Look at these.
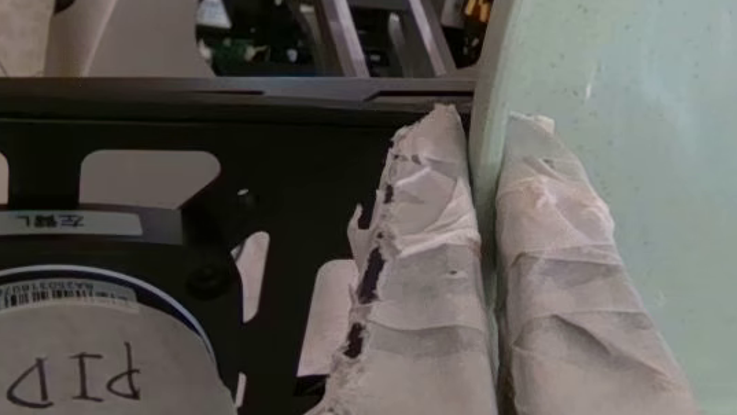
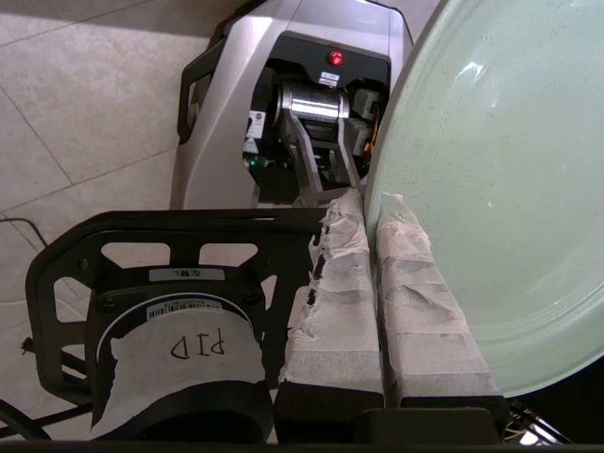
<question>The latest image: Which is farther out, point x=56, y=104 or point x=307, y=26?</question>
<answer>Of point x=56, y=104 and point x=307, y=26, the camera is farther from point x=56, y=104.</answer>
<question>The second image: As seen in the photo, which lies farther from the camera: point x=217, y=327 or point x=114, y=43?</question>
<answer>From the camera's viewpoint, the farther of point x=217, y=327 and point x=114, y=43 is point x=114, y=43.</answer>
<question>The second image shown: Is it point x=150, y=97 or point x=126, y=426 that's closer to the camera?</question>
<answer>Between point x=150, y=97 and point x=126, y=426, the lens is nearest to point x=126, y=426.</answer>
